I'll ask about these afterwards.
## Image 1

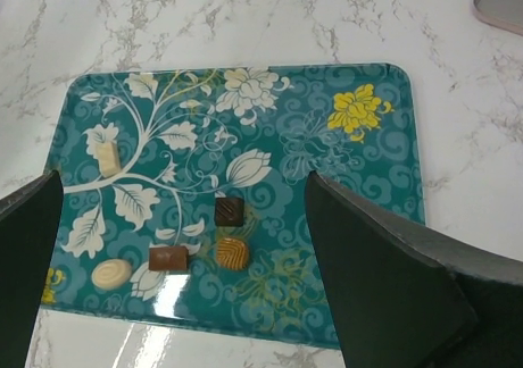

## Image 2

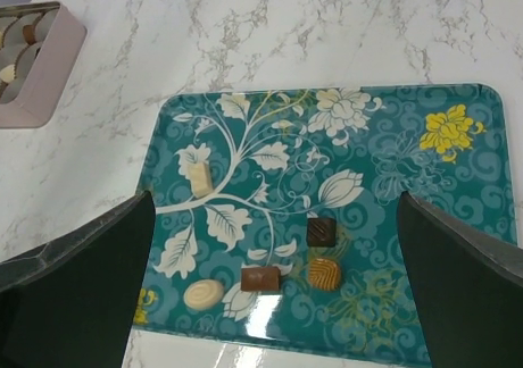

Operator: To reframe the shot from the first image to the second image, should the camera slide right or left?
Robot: left
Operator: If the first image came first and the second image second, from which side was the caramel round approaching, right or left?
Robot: left
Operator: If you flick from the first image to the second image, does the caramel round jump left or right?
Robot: right
